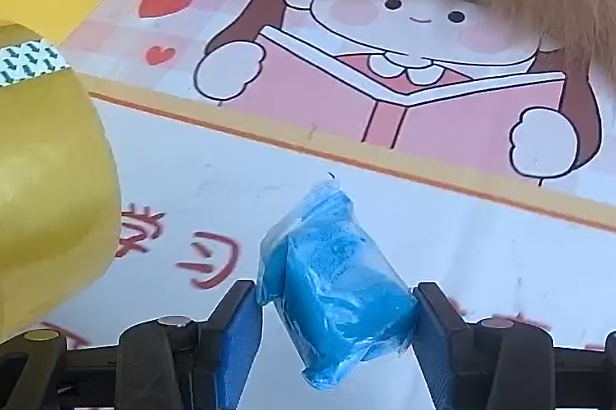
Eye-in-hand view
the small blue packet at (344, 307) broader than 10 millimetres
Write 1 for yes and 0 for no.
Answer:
1
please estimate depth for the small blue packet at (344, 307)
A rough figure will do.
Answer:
123 millimetres
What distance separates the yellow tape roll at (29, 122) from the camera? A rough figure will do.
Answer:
117 millimetres
